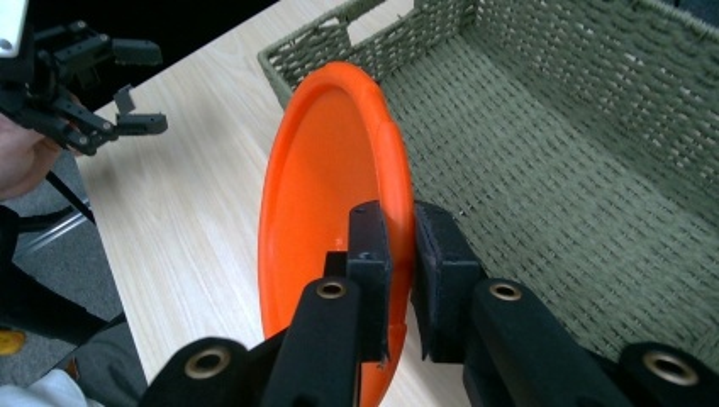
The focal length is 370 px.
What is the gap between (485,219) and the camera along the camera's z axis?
34.4cm

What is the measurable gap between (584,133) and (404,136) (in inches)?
6.96

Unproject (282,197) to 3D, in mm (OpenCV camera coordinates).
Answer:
(-49, -4, 235)

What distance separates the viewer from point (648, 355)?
0.054 metres

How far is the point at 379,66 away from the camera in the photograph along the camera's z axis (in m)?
0.413

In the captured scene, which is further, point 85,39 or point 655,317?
point 85,39

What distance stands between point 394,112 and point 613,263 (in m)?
0.254

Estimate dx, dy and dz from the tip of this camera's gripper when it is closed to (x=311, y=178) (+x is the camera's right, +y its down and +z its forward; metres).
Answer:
(-0.036, -0.021, 0.101)

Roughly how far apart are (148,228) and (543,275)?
0.406 metres

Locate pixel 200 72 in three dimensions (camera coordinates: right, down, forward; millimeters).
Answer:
(-218, -181, 506)

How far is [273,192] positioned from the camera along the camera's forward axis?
23.5 cm

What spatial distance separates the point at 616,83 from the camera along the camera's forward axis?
332 mm

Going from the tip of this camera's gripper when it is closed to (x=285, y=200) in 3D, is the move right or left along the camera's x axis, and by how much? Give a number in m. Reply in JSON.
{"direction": "left", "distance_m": 0.055}

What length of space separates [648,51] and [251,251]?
0.391m

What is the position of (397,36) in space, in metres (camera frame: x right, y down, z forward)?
(0.041, -0.177, 0.391)

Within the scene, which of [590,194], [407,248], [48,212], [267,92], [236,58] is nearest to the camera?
[407,248]

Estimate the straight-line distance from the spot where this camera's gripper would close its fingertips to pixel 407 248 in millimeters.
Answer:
24

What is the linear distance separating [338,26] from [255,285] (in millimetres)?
259

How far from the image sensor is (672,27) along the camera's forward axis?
272 mm

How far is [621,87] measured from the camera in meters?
0.330

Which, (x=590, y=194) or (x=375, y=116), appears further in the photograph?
(x=590, y=194)

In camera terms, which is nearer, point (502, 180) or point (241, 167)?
point (502, 180)

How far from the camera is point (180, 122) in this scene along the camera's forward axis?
471 mm

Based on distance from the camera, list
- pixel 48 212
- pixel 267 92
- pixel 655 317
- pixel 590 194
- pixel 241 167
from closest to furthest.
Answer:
pixel 655 317, pixel 590 194, pixel 241 167, pixel 267 92, pixel 48 212

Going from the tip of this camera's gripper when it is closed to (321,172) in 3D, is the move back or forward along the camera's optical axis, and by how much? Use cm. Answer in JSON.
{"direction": "forward", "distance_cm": 9.3}

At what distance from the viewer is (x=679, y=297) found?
29.0 cm

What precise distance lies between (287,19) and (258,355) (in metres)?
0.546
